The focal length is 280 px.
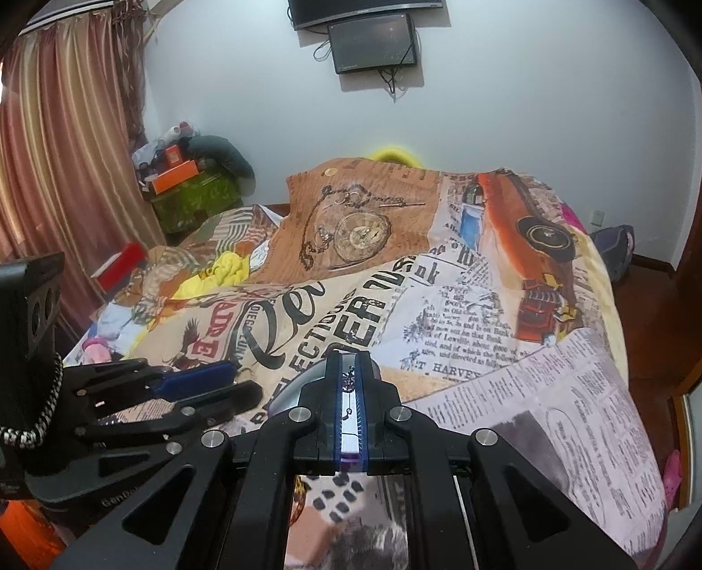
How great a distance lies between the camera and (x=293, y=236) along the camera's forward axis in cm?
66.8

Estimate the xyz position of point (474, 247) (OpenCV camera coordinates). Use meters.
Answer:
(0.243, -0.074, 0.504)

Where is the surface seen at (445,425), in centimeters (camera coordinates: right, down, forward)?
(8.0, 11.6, 20.0)

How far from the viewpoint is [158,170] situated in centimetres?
127.0

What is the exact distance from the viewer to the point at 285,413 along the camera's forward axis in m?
0.08

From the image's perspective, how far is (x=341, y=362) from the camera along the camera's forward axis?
10.6cm

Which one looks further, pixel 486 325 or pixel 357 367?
pixel 486 325

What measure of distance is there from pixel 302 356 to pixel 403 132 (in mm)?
1306

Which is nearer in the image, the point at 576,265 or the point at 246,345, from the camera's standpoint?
the point at 246,345

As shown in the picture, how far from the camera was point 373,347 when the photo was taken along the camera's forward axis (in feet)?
0.96

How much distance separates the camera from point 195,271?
831 millimetres

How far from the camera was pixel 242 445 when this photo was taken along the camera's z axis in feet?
0.21

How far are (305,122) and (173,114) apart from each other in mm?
1124

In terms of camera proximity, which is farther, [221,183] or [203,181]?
[221,183]

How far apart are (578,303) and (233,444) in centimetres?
53.7

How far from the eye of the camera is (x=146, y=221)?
1454 millimetres

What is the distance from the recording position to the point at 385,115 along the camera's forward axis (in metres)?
1.20

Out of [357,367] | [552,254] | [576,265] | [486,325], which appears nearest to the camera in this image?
[357,367]

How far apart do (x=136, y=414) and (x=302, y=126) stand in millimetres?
1532

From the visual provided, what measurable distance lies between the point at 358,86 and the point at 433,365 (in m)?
1.39

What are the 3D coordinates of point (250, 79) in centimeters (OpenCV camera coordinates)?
(-57.3, -120.6, 121.2)

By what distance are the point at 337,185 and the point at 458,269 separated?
38.0cm

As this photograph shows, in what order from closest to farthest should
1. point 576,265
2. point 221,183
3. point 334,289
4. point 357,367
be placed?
point 357,367
point 334,289
point 576,265
point 221,183
